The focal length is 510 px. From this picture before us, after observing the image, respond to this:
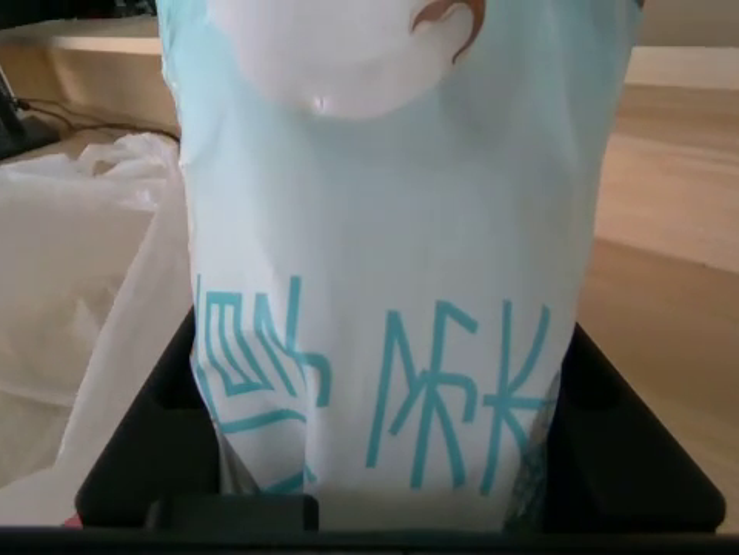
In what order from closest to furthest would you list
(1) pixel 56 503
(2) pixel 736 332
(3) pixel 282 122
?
(3) pixel 282 122
(1) pixel 56 503
(2) pixel 736 332

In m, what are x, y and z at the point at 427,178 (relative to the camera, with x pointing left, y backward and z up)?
(-0.008, -0.071, 0.014)

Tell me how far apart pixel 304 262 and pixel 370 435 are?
27 mm

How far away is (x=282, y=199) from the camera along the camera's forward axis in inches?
2.80

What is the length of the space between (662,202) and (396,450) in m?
0.372

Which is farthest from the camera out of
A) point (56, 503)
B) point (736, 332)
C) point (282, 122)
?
point (736, 332)

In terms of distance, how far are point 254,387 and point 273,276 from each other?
0.018 metres

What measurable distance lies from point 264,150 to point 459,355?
0.040 m

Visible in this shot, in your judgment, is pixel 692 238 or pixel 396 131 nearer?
pixel 396 131

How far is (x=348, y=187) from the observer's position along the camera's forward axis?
0.233ft

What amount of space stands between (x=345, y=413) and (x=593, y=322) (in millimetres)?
311

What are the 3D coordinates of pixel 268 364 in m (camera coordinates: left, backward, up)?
(0.015, -0.075, -0.013)

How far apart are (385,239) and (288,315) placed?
18 mm

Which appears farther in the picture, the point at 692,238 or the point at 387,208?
the point at 692,238

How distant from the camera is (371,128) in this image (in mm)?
68

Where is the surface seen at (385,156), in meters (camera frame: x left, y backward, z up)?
(-0.002, -0.070, 0.017)

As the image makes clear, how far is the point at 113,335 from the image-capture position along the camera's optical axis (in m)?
0.217

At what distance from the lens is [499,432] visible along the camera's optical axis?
0.076 meters

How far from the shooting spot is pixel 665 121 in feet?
1.155

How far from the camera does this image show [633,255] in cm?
39.9

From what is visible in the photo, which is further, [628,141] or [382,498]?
[628,141]

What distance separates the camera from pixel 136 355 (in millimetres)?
217

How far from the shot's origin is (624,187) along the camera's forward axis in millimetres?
388
